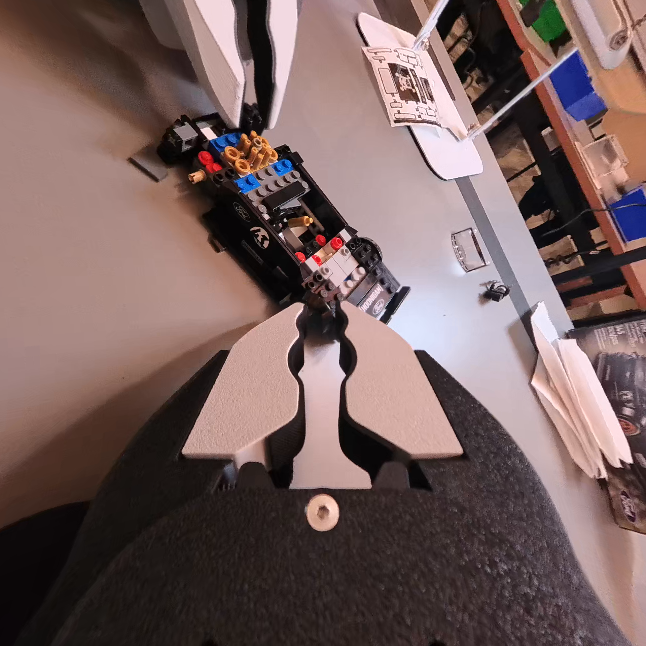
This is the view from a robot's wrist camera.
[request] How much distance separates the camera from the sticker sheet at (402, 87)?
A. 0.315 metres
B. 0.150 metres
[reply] A
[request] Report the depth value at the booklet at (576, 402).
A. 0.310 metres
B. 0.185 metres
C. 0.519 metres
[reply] A
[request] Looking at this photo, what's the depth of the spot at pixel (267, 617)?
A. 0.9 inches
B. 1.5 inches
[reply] B
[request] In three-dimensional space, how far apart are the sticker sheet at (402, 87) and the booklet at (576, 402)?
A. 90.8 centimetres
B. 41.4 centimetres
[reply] B
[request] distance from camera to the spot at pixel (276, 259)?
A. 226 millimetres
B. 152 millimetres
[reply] B
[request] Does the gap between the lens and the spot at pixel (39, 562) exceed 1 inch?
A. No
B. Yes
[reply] B
